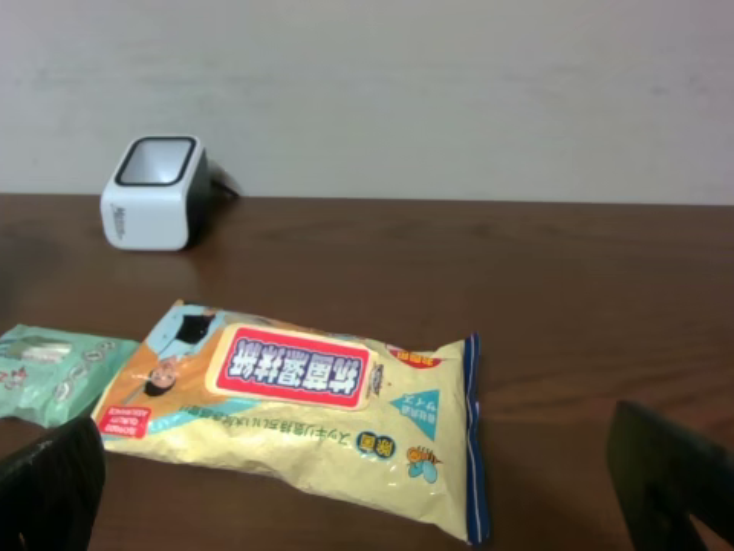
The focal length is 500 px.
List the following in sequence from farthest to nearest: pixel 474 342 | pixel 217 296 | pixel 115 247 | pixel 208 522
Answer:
pixel 115 247 > pixel 217 296 > pixel 474 342 > pixel 208 522

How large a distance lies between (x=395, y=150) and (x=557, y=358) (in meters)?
0.309

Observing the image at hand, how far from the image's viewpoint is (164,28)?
51.0cm

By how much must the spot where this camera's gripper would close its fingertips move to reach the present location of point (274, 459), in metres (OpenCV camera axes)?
(-0.041, 0.057, 0.149)

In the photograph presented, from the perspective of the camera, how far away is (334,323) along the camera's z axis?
391 millimetres

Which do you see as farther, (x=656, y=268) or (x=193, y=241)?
(x=193, y=241)

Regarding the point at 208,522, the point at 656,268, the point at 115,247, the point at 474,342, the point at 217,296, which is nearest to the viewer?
the point at 208,522

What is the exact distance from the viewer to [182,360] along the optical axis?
28.4 cm

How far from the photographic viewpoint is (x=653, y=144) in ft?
1.809

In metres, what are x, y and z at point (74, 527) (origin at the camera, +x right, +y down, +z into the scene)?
(-0.051, 0.043, 0.083)

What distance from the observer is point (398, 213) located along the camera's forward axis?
1.842 feet

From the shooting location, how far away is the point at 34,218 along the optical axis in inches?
21.94

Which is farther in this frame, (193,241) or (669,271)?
(193,241)

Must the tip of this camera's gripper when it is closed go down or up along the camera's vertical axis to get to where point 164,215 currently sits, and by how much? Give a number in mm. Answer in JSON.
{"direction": "up", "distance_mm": 93}

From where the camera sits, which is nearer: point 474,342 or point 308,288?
point 474,342

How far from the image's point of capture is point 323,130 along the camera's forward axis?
0.559 m

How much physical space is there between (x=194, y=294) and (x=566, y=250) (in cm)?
35.2

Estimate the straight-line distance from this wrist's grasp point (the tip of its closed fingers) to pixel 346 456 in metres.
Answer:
0.153

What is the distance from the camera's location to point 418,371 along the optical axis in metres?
0.280

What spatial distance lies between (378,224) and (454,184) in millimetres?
114

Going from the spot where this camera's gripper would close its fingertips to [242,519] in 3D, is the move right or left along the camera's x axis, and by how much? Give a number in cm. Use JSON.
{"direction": "left", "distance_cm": 5.9}

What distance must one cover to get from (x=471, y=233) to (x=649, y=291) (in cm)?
16.9

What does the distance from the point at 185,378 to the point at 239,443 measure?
0.055 metres

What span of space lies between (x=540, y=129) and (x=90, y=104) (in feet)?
1.672

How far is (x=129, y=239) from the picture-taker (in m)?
0.482

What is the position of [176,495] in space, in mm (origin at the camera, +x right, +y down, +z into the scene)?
(-103, 119, 263)

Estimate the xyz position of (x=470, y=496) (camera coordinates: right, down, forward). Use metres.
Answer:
(0.048, 0.103, 0.234)
